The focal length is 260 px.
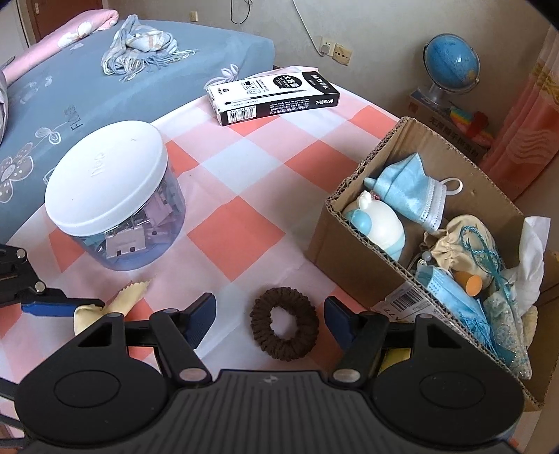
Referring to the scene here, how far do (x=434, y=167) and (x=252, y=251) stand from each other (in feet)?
0.56

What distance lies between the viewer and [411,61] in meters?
0.74

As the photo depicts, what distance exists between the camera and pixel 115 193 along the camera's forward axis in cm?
13.3

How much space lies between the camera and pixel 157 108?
1.791 ft

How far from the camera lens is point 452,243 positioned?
0.17 meters

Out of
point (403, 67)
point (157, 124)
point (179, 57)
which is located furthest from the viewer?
point (403, 67)

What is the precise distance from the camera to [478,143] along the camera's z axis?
0.60 m

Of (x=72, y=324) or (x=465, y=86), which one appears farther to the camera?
(x=465, y=86)

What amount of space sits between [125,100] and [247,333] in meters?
0.59

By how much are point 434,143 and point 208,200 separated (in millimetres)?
198

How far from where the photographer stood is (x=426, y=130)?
174 mm

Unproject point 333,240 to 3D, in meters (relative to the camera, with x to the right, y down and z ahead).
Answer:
(0.034, 0.000, 0.144)

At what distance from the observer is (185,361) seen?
6.0 centimetres

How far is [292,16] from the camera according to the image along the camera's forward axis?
0.92 m

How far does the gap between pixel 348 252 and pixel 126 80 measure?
2.158 ft

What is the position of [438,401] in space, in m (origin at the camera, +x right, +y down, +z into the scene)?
(0.038, 0.037, 0.042)

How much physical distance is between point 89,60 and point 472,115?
1.41 meters

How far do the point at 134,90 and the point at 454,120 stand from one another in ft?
3.11

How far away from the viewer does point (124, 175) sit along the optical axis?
13.9 centimetres

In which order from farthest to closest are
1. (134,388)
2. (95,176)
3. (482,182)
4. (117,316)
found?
(482,182) > (95,176) > (117,316) > (134,388)

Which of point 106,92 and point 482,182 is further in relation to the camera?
point 106,92

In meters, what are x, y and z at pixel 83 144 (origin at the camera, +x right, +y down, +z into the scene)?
(-0.145, -0.074, 0.152)

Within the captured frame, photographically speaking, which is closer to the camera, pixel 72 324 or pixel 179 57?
pixel 72 324
